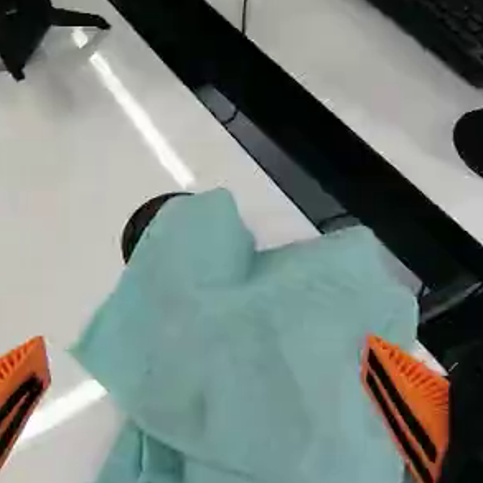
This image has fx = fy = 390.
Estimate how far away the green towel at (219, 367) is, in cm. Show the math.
Physical size ≈ 20.3 cm
Opposite edges: (107, 299), (399, 477)
Size in pixels = √((399 - 107)² + (477 - 299)²) = 342 px
Depth = focal length · physical size / size in pixels = 390 · 20.3 / 342 = 23.1 cm
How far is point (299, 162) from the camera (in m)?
0.385
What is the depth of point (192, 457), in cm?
21.0
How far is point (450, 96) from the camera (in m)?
0.368
